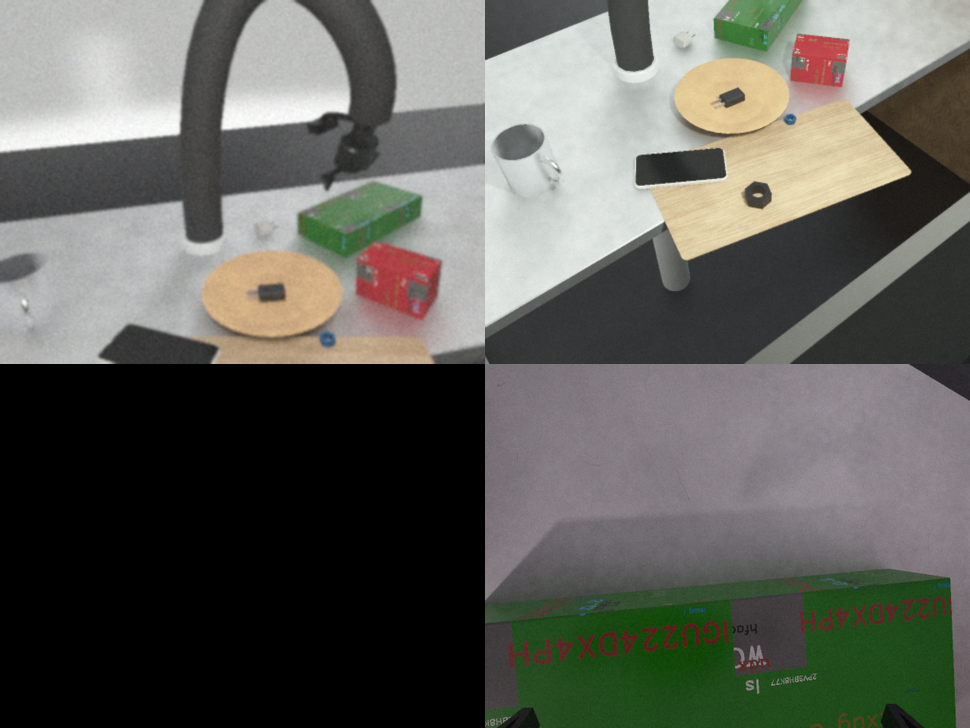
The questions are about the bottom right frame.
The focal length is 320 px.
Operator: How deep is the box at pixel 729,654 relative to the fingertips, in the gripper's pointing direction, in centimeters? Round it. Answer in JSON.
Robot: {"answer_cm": 4}
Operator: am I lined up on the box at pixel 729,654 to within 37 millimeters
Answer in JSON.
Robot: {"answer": true}
